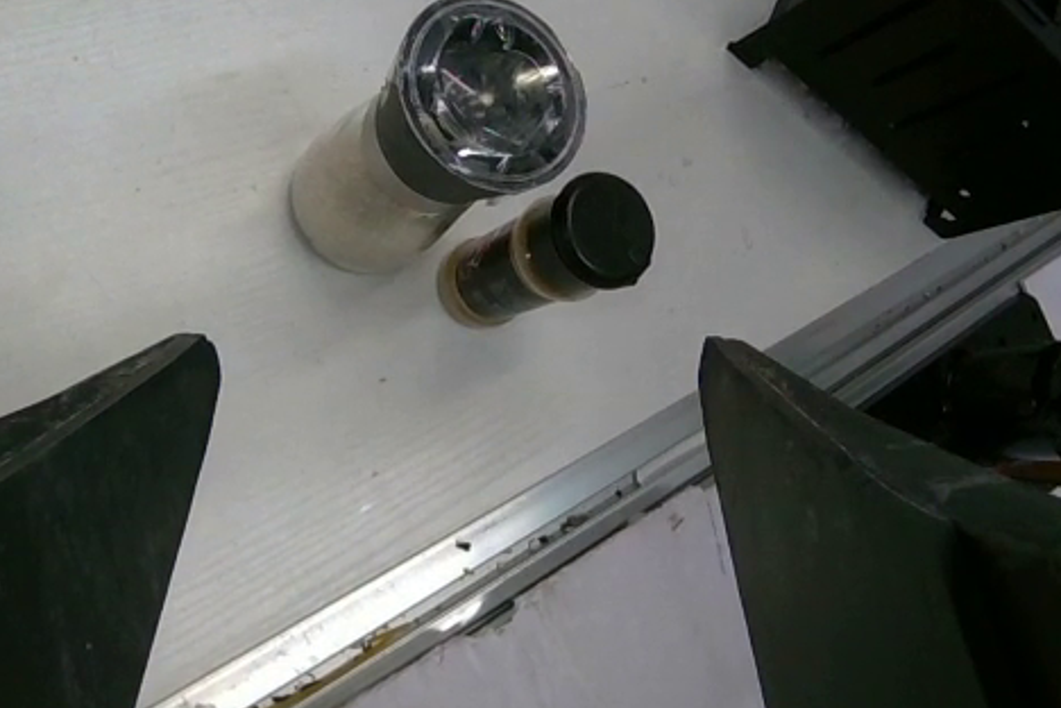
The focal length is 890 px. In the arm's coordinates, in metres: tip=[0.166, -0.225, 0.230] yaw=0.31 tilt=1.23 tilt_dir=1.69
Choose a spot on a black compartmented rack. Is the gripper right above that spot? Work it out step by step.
Black compartmented rack: pixel (960, 10)
Where the gripper would land: (200, 447)
Offset right in the image ≈ 0.297 m
Offset up in the image ≈ 0.203 m
Image right, in the arm's axes = (cos(yaw), sin(yaw)) = (cos(0.31), sin(0.31)) = (0.952, 0.305)
Image up, in the arm's axes = (-sin(yaw), cos(yaw)) = (-0.305, 0.952)
Move = offset right · image right + offset up · image up = 0.297 · (0.952, 0.305) + 0.203 · (-0.305, 0.952) = (0.221, 0.284) m
Target = tip + move = (0.166, -0.225) + (0.221, 0.284) = (0.387, 0.059) m
Length of the move = √(0.221² + 0.284²) = 0.360 m
Lined up (within 0.02 m)? 0.360 ≥ 0.02, so no
